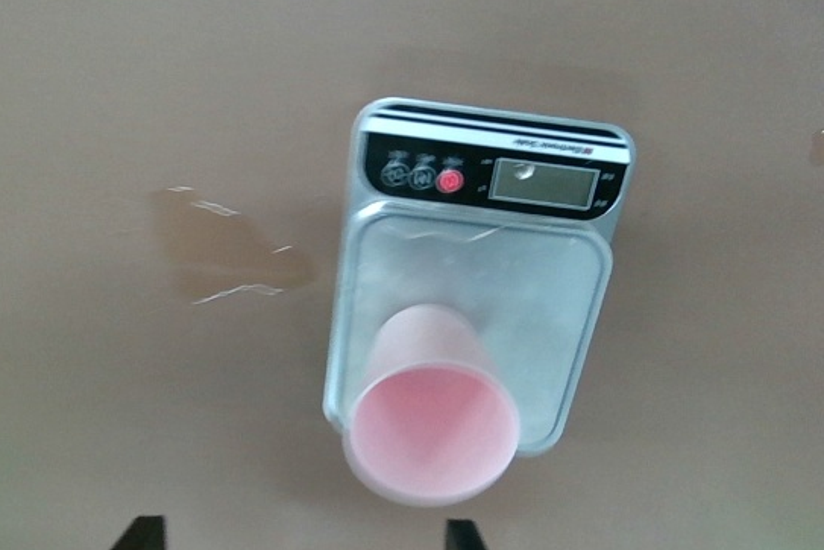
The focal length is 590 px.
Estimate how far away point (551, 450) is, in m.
0.406
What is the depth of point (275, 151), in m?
0.331
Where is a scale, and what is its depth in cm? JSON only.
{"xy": [481, 211], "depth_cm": 31.6}
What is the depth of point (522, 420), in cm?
35.7
